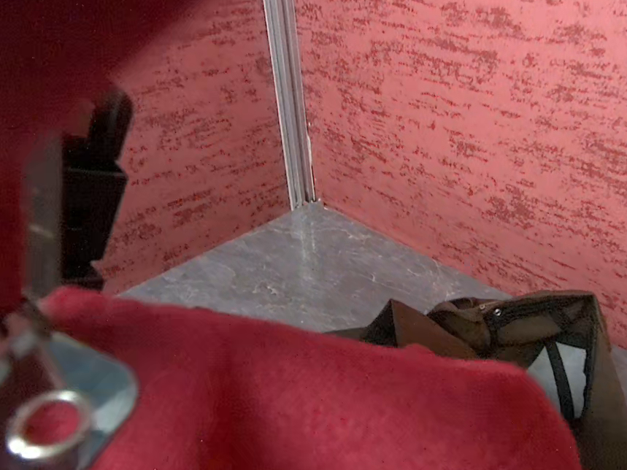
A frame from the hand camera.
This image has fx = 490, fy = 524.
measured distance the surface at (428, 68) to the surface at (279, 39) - 29 cm.
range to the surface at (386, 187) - 78 cm.
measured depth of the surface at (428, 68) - 63 cm.
